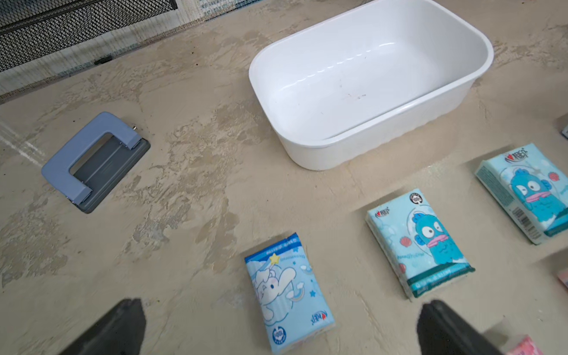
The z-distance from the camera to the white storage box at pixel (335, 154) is 283 mm.
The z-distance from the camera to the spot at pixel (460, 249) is 259 mm.
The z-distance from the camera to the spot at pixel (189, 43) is 482 mm.
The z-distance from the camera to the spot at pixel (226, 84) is 415 mm.
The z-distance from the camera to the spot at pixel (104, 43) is 508 mm.
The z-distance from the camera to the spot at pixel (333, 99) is 360 mm.
